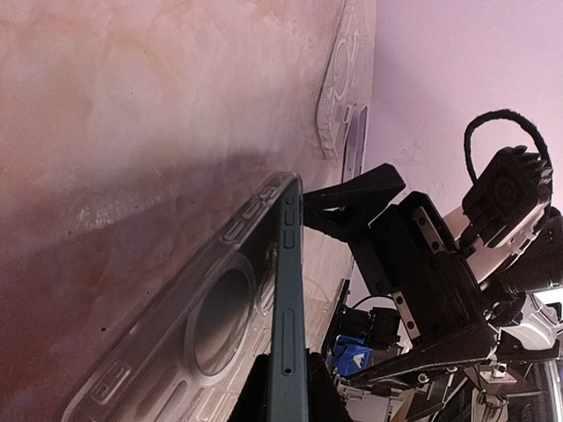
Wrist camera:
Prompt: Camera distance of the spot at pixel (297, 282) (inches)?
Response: 3.4 in

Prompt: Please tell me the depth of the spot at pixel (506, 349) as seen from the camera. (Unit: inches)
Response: 15.9 in

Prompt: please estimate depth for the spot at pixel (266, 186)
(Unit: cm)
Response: 13.9 cm

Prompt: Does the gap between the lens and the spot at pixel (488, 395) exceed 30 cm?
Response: yes

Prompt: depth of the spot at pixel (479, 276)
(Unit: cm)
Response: 17.1 cm

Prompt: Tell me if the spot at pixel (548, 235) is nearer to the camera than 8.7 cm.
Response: no

